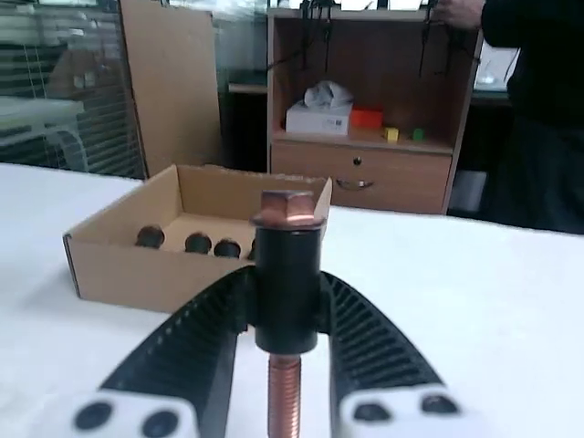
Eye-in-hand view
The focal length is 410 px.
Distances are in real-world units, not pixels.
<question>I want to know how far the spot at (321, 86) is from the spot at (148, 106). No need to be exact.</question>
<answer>53 centimetres</answer>
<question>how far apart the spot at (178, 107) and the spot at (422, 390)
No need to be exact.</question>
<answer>139 centimetres</answer>
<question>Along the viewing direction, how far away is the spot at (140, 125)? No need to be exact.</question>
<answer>114 centimetres</answer>
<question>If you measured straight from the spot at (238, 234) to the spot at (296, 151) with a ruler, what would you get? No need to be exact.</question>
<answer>87 centimetres</answer>
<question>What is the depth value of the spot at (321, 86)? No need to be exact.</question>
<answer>131 centimetres</answer>
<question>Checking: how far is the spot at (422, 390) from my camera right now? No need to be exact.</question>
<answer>8 centimetres</answer>
